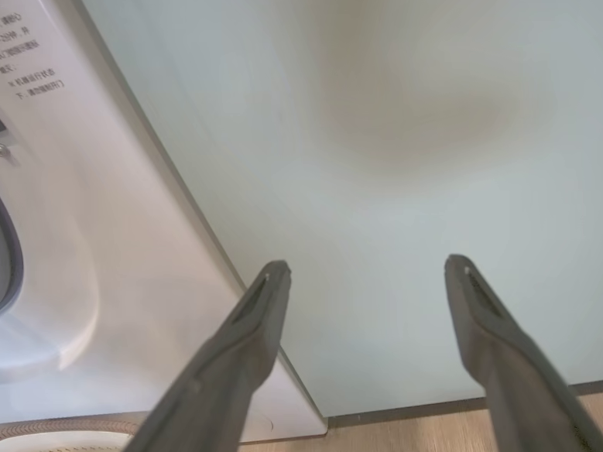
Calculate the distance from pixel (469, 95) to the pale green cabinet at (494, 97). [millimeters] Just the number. 14
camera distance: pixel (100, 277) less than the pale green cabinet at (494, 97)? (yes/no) no
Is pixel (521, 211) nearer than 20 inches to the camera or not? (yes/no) yes
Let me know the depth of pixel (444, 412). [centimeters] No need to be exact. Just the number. 48
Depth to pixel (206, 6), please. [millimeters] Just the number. 184
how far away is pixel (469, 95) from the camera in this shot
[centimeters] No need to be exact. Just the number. 19
